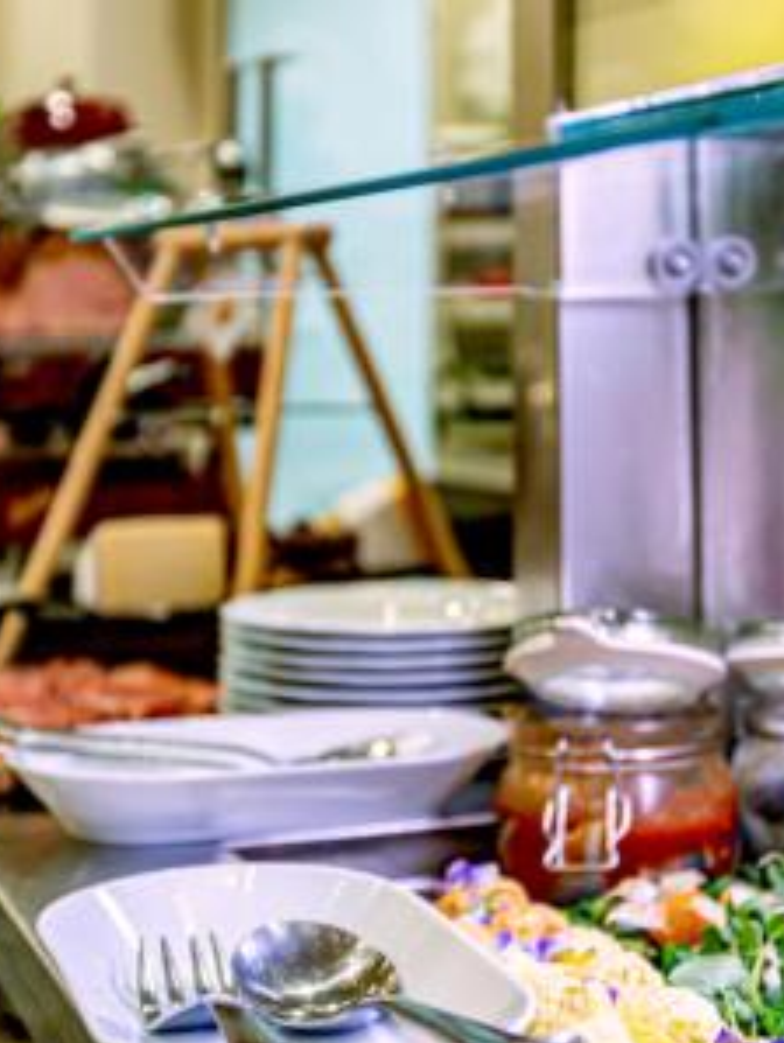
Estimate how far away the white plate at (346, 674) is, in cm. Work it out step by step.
Edges: (220, 669), (505, 673)
True size: about 20.9 cm
Apparent size = sqrt((505 - 220)^2 + (673 - 669)^2) = 285 px
Focal length: about 2270 px
Depth = focal length * true size / apparent size = 2270 * 20.9 / 285 = 166.5 cm
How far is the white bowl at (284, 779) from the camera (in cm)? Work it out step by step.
Edges: (15, 776), (506, 735)
True size: about 31.1 cm
Apparent size = sqrt((506 - 15)^2 + (776 - 735)^2) = 493 px
Depth = focal length * true size / apparent size = 2270 * 31.1 / 493 = 143.2 cm
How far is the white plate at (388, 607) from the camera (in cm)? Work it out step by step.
Edges: (220, 612), (519, 603)
True size: about 24.8 cm
Apparent size = sqrt((519 - 220)^2 + (612 - 603)^2) = 299 px
Depth = focal length * true size / apparent size = 2270 * 24.8 / 299 = 188.3 cm
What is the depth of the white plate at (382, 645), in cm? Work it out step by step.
Edges: (220, 643), (508, 645)
True size: about 21.1 cm
Apparent size = sqrt((508 - 220)^2 + (645 - 643)^2) = 288 px
Depth = focal length * true size / apparent size = 2270 * 21.1 / 288 = 166.3 cm
